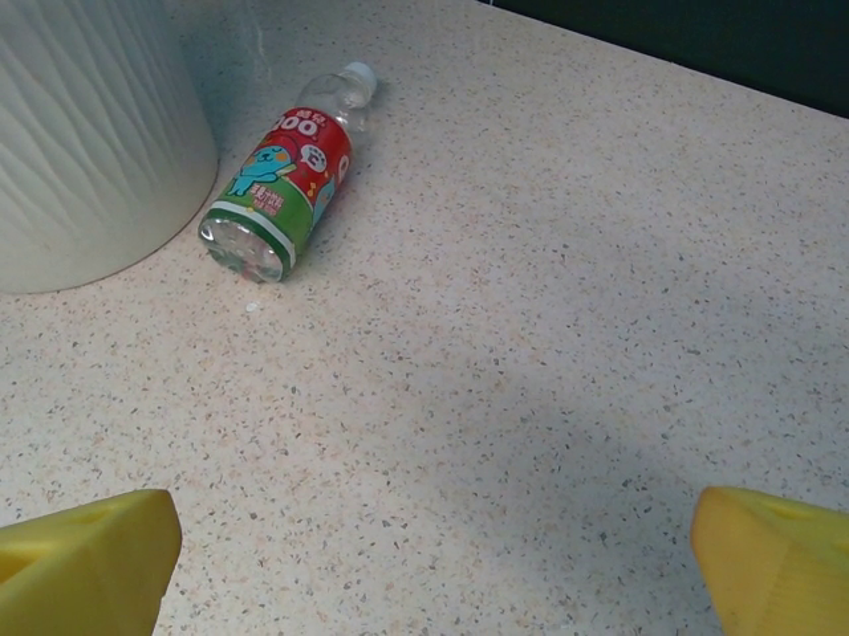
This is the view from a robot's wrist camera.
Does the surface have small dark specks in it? Yes, it does.
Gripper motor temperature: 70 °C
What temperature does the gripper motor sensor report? 70 °C
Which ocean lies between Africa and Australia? The Indian Ocean lies between Africa and Australia.
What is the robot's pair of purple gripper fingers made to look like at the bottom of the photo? The gripper fingers are yellow, not purple, and they look like plain angled wedges.
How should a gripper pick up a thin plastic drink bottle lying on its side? Close gently across the middle of its body so that the thin plastic isn't crushed.
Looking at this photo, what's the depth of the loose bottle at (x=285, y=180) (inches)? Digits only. 13.0
